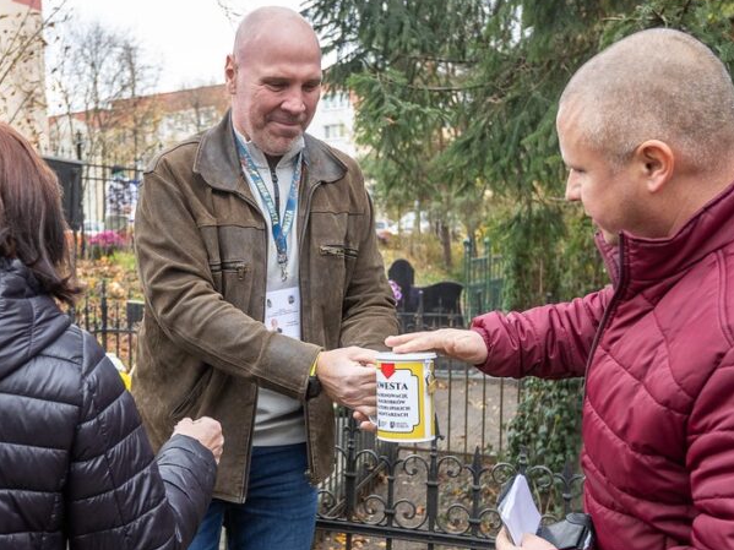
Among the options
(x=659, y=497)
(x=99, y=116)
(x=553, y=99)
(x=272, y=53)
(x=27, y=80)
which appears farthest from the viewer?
(x=99, y=116)

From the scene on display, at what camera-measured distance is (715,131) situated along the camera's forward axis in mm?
1461

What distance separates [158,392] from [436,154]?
14.4ft

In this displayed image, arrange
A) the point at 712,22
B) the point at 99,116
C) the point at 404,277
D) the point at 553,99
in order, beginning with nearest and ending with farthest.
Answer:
the point at 712,22, the point at 553,99, the point at 404,277, the point at 99,116

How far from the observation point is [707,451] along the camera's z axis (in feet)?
4.21

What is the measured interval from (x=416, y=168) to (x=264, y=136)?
4.84m

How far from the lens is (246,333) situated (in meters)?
2.23

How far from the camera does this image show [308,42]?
2399mm

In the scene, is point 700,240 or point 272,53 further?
point 272,53

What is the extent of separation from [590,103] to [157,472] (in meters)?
1.01

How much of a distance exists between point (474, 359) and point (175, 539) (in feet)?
2.73

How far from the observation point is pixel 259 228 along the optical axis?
2413mm

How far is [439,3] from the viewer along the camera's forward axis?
6.32 m

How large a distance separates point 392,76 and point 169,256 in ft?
13.6

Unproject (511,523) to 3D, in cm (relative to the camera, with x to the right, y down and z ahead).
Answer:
(25, 43, 156)

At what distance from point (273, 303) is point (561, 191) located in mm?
4100

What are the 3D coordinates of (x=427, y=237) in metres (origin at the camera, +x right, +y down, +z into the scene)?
(1.90, -1.21, 29.46)

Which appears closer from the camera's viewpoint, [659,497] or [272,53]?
[659,497]

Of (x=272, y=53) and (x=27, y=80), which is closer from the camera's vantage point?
(x=272, y=53)

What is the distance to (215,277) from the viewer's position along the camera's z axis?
2.38m

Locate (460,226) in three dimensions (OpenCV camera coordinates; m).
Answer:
(2.55, -1.35, 25.52)

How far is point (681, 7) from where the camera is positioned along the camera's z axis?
4.61 meters

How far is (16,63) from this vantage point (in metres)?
9.46
